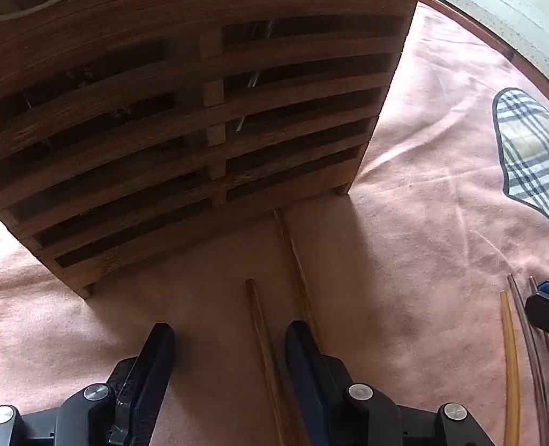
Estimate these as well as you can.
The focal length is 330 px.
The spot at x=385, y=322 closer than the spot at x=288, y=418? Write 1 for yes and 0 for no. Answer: 0
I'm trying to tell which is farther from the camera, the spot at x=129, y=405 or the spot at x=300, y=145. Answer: The spot at x=300, y=145
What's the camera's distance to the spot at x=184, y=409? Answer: 4.0 inches
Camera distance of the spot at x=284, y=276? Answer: 5.3 inches
